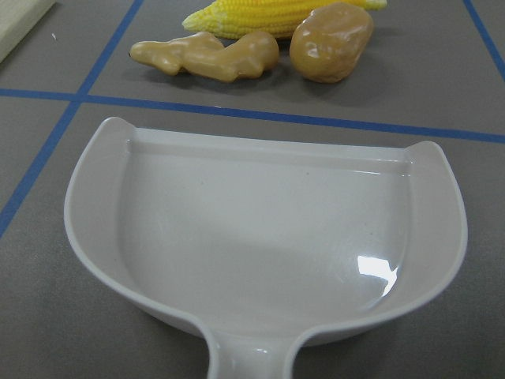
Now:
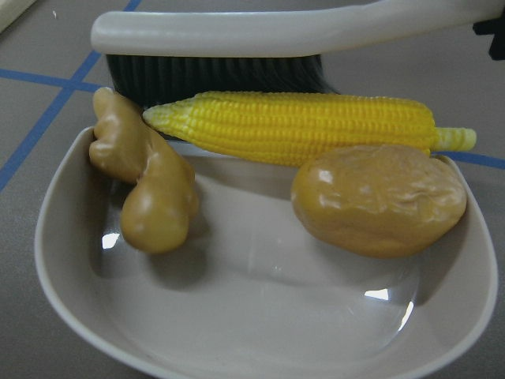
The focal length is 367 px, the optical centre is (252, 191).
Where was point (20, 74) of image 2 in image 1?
[29, 92]
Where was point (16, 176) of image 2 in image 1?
[38, 182]
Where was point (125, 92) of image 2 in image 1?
moved
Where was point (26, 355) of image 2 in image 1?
[67, 335]
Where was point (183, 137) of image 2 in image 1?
moved
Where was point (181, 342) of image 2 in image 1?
[206, 311]
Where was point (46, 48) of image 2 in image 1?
[50, 67]
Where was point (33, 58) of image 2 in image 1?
[39, 77]
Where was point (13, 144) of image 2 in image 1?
[30, 155]
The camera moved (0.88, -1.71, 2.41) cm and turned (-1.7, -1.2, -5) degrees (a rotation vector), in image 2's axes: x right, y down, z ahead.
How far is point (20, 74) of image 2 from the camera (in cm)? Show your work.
Same point in image 1: (29, 92)
Lens distortion: small
With the camera's turn undone = (29, 92) rotated by (1.7, 1.2, 5) degrees = (47, 63)
Parallax in x = 47 - 20 = 27 px
Pixels from centre = 47 - 252 = -205 px
Depth = (focal length * move right - pixels from centre * move ahead) / parallax = (367 * 0.88 - (-205) * 2.41) / 27 = (322.96 - (-494.05)) / 27 = 817.01 / 27 = 30.3 cm
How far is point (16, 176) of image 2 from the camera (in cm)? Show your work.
Same point in image 1: (38, 182)
Lens distortion: small
With the camera's turn undone = (38, 182) rotated by (1.7, 1.2, 5) degrees = (50, 153)
Parallax in x = 50 - 16 = 34 px
Pixels from centre = 50 - 252 = -202 px
Depth = (focal length * move right - pixels from centre * move ahead) / parallax = (367 * 0.88 - (-202) * 2.41) / 34 = (322.96 - (-486.82)) / 34 = 809.78 / 34 = 23.8 cm
